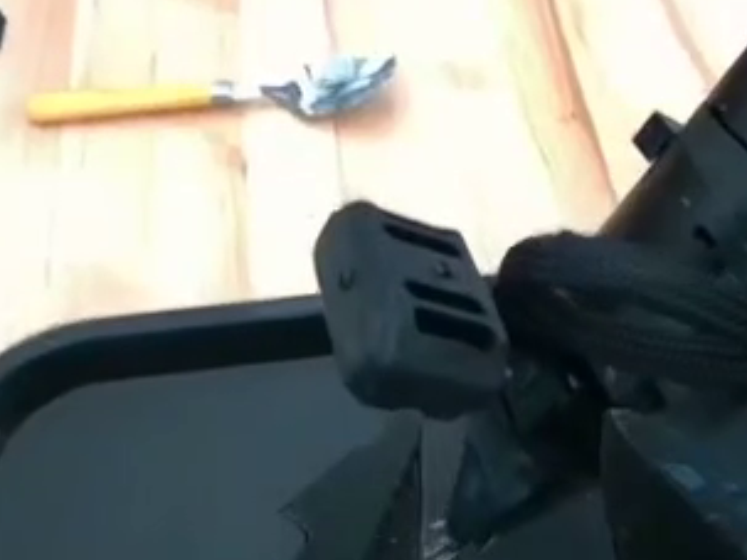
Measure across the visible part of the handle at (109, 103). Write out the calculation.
True size ≈ 10.2 cm
Edges: (28, 110), (227, 94)
Size in pixels = √((227 − 28)² + (110 − 94)²) = 200 px
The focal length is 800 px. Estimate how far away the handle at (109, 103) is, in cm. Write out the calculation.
Depth = focal length × true size / size in pixels = 800 × 10.2 / 200 = 40.8 cm
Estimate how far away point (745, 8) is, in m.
0.50
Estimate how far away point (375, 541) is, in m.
0.07
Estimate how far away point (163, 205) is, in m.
0.39
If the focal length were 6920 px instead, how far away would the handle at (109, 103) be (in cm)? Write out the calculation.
Depth = focal length × true size / size in pixels = 6920 × 10.2 / 200 = 352.9 cm
